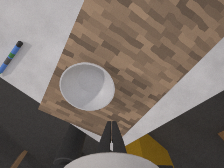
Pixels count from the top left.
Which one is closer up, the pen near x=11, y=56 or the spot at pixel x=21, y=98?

pen near x=11, y=56

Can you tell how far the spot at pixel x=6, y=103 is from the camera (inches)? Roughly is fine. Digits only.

52

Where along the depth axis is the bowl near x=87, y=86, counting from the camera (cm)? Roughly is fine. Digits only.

29

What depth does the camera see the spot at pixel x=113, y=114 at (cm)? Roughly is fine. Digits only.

33

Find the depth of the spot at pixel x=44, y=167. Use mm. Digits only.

1909

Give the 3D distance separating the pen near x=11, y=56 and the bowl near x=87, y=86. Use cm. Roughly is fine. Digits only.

17

